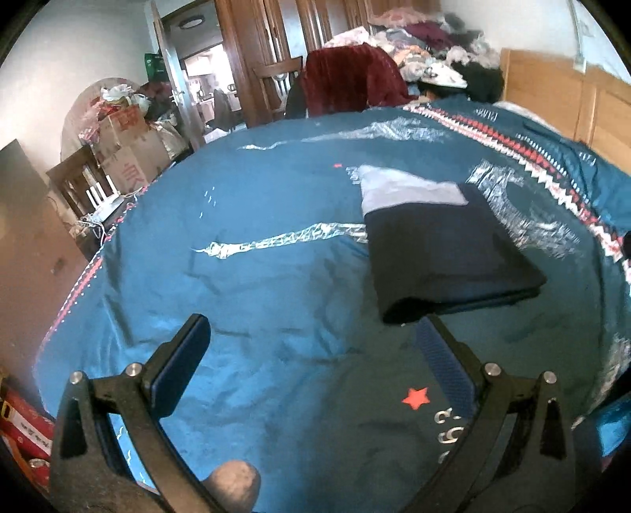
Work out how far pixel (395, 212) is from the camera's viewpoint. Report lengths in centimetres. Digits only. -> 39.2
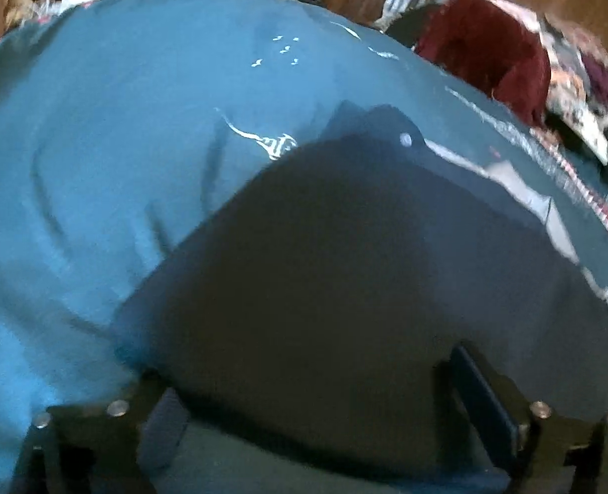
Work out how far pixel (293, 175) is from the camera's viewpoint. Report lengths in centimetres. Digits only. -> 15.9
